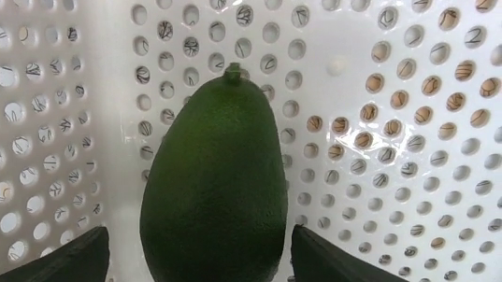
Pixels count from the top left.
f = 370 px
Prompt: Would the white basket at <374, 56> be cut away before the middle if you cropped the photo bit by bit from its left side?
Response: No.

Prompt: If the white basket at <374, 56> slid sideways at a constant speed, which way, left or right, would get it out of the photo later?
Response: Left.

